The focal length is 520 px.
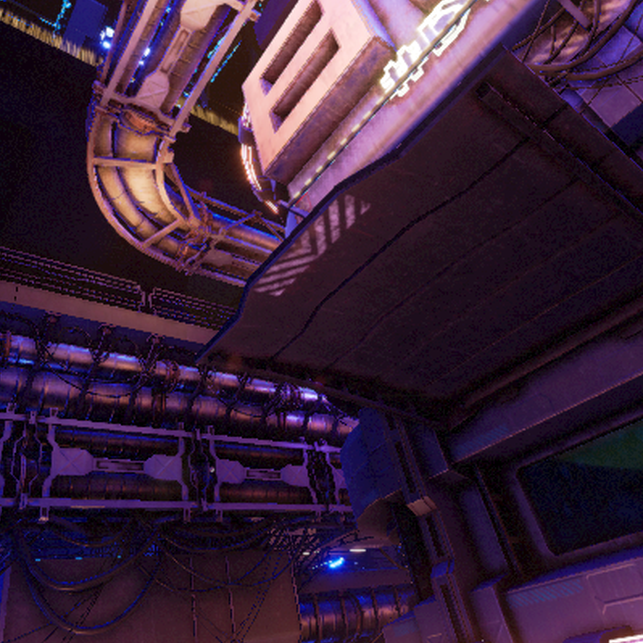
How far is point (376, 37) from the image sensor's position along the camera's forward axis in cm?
870

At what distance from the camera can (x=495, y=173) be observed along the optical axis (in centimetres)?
433

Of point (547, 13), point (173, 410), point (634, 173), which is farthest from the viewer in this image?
point (173, 410)

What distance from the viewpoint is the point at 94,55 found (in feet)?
233

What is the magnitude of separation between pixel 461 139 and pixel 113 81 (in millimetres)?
13050

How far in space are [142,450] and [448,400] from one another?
1085 cm

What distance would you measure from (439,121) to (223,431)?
15.5 m

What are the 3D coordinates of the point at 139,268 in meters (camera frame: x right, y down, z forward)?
(-25.37, -7.50, 68.79)

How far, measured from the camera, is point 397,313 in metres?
5.83

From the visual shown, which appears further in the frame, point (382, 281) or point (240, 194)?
point (240, 194)

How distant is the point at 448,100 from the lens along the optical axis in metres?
3.61

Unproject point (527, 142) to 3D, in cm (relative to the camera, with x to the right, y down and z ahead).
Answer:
(158, -140, 413)

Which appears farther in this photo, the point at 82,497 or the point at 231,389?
the point at 231,389

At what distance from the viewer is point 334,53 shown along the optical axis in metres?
10.1

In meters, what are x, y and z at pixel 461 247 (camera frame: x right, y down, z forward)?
(1.32, -0.73, 5.08)

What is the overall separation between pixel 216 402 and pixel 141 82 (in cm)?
1060

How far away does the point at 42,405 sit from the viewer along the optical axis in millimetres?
14044

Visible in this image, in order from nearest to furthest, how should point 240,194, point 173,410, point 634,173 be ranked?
point 634,173 → point 173,410 → point 240,194

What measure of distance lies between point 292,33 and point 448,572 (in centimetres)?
1056

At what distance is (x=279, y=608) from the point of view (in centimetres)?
1896

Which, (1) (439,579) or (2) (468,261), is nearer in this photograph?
(2) (468,261)

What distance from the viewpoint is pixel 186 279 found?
73370 millimetres

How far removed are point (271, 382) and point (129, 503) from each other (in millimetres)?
6659
